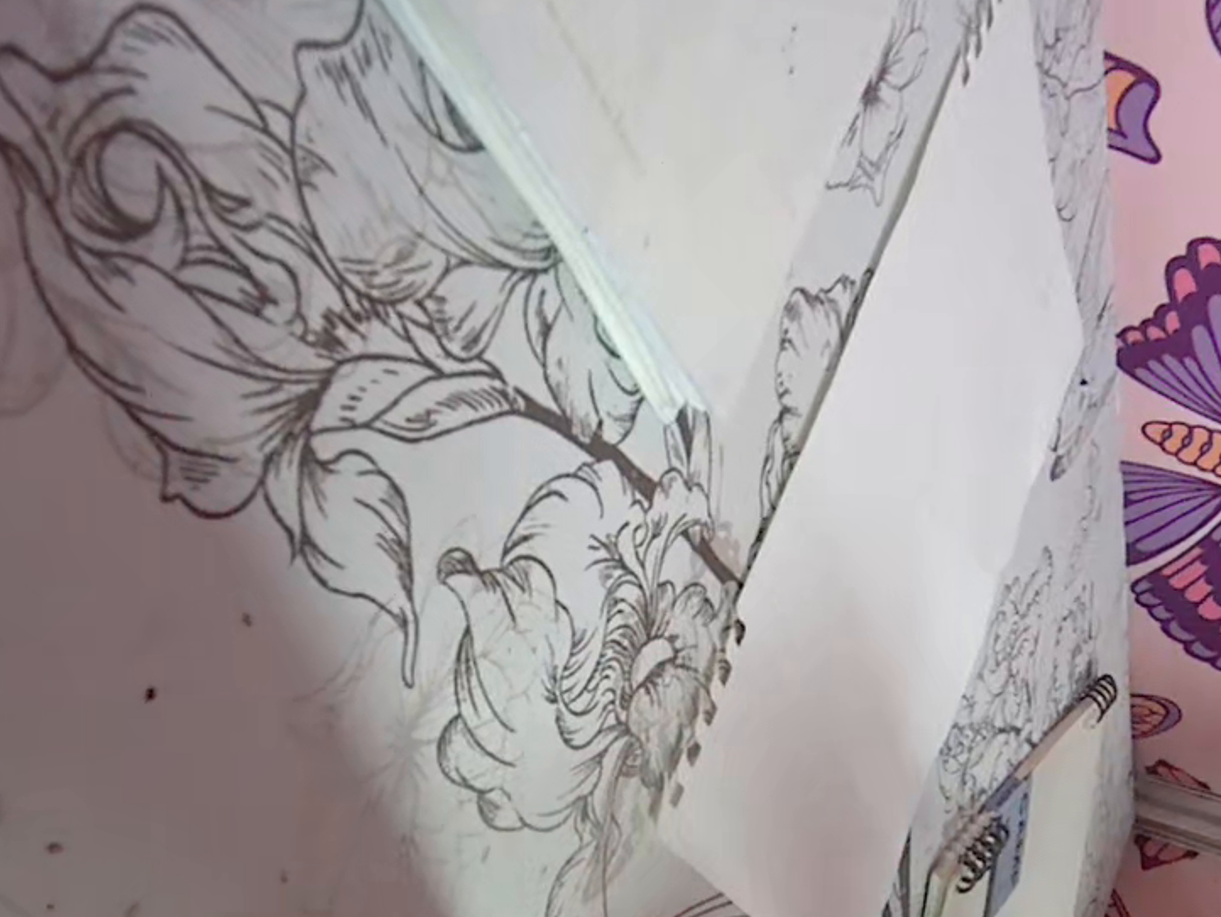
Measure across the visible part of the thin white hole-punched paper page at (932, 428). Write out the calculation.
Physical size ≈ 25.3 cm
Edges: (749, 912), (1045, 133)
Apparent size = √((1045 - 749)² + (912 - 133)²) = 833 px
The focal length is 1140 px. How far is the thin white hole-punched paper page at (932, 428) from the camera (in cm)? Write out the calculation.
Distance from the camera = focal length · physical size / apparent size = 1140 · 25.3 / 833 = 34.6 cm
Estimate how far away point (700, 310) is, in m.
0.208
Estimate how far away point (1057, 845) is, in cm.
59.2
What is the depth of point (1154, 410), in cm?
58.6
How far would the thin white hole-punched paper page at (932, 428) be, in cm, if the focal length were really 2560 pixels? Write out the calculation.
Distance from the camera = focal length · physical size / apparent size = 2560 · 25.3 / 833 = 77.8 cm
